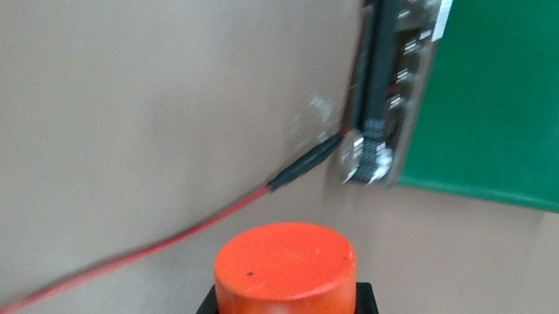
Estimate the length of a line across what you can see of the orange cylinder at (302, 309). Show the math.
Actual size ≈ 4.3 cm
Edges: (218, 312), (356, 308)
Apparent size = sqrt((356 - 218)^2 + (312 - 308)^2) = 138 px
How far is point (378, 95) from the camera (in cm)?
21.2
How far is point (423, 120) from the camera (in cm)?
21.0
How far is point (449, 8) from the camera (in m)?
0.200
